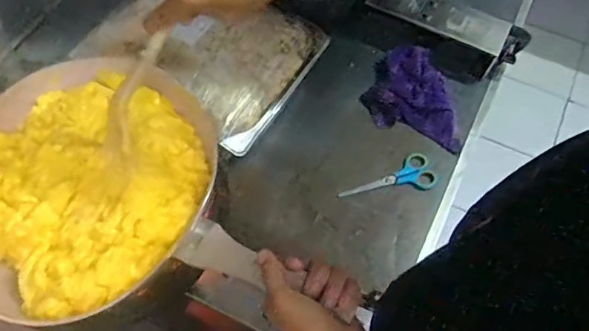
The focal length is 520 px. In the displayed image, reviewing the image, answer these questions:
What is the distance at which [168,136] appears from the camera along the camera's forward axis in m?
0.597

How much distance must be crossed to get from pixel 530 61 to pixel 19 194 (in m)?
1.838

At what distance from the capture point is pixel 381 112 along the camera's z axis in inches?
34.10

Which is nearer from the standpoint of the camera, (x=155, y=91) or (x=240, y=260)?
(x=240, y=260)

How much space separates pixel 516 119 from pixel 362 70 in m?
1.197

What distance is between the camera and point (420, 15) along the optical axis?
2.935 feet

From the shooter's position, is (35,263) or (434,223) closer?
(35,263)

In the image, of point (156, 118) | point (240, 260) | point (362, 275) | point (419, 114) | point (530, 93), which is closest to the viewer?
point (240, 260)

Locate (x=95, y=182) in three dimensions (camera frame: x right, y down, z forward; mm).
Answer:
(-216, 19, 567)

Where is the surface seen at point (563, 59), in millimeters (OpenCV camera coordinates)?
(1005, -395, 1955)

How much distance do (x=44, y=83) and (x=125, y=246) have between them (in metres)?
0.255

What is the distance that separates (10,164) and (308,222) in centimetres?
39.9

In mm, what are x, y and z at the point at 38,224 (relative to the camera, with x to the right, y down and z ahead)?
(-267, 61, 545)

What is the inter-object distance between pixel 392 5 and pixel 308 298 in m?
0.616

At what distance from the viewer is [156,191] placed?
55.1 cm

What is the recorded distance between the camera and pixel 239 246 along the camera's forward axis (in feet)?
1.712

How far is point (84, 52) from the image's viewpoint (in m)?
0.795

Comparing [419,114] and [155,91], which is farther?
[419,114]

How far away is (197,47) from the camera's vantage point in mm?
798

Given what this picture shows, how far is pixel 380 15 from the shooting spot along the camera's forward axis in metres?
0.922

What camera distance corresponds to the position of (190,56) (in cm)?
79.4

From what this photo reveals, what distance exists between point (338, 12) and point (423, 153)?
304mm

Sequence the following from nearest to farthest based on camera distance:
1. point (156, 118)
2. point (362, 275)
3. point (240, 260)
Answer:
point (240, 260) < point (156, 118) < point (362, 275)
